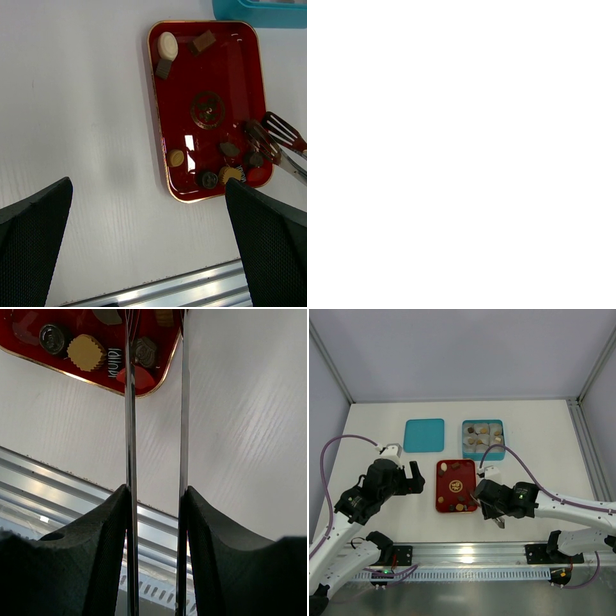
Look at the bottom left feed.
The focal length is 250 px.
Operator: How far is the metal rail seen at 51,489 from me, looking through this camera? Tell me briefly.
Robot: In camera coordinates, the metal rail seen at 51,489 has a depth of 0.29 m.
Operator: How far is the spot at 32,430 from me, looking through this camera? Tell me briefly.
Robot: In camera coordinates, the spot at 32,430 has a depth of 0.27 m.
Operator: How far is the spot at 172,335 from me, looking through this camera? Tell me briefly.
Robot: In camera coordinates, the spot at 172,335 has a depth of 0.21 m.
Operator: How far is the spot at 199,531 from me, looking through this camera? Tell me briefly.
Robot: In camera coordinates, the spot at 199,531 has a depth of 0.09 m.
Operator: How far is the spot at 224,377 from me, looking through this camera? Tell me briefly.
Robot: In camera coordinates, the spot at 224,377 has a depth of 0.22 m.
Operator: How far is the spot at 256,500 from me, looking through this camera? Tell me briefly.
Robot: In camera coordinates, the spot at 256,500 has a depth of 0.26 m.
